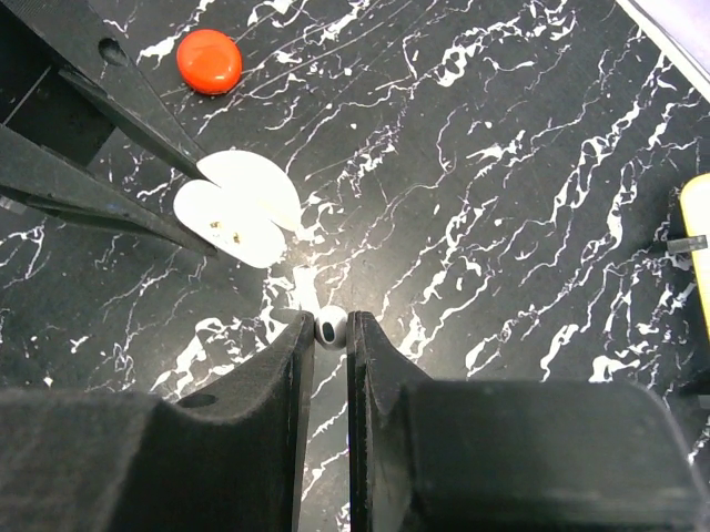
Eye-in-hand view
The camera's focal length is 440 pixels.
Input: how wide would u say the orange-red round puck at (x=208, y=55) is
In millimetres, please.
Output: 48 millimetres
Input: Depth check: which is nearer the camera, the orange-red round puck at (x=208, y=55) or the white earbud at (x=331, y=318)?
Output: the white earbud
